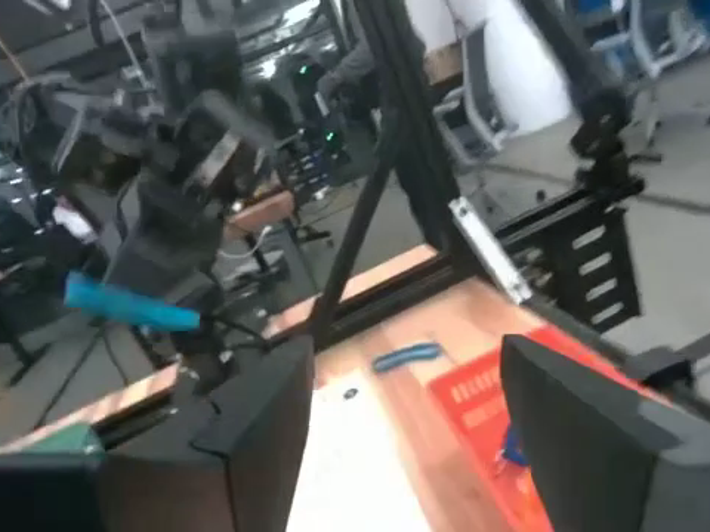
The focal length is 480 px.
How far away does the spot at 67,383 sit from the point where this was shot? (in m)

The spot at 67,383 sits about 3.228 metres away.

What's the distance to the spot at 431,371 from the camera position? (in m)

I'd say 0.493 metres.

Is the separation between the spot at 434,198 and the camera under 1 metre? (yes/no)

yes

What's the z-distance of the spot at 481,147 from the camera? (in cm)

276.0 centimetres.

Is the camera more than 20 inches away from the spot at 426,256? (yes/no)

yes

